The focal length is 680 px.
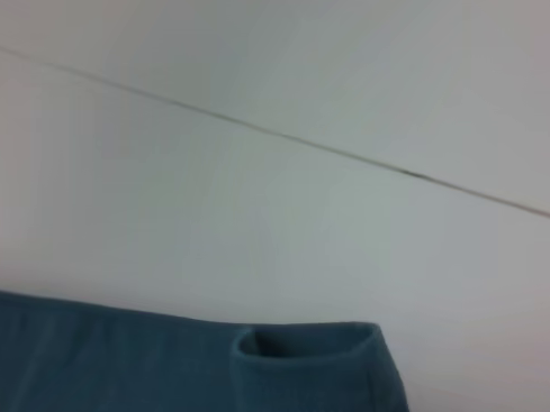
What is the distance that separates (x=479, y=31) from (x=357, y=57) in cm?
8.0

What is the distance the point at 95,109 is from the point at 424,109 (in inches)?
7.64

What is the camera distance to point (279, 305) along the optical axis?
0.324 meters

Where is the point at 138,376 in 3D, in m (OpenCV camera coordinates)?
(-0.061, 0.076, 0.304)

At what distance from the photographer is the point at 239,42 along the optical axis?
1.428 ft

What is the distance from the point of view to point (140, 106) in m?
0.404

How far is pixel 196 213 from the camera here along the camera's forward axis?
357mm

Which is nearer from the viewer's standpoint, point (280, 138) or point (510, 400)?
point (510, 400)

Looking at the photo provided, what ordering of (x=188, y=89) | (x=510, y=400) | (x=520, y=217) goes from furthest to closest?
1. (x=188, y=89)
2. (x=520, y=217)
3. (x=510, y=400)

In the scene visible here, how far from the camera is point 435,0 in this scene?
1.482 ft

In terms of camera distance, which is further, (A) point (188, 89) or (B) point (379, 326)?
(A) point (188, 89)

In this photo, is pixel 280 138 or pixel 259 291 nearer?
pixel 259 291

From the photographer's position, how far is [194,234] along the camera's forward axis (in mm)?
349

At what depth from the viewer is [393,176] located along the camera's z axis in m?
0.368

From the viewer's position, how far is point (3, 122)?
1.313 ft

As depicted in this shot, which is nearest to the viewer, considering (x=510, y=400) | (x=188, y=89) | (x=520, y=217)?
(x=510, y=400)

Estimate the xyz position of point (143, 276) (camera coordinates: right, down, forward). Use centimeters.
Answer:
(-6.5, 3.5, 33.5)

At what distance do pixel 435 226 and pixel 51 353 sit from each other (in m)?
0.195

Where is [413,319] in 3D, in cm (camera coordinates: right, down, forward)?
(6.4, 5.2, 31.9)

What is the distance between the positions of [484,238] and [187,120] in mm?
176

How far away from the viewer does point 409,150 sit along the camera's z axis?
1.240 feet

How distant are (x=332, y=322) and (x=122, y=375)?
0.322 feet

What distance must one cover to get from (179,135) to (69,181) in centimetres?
6.7
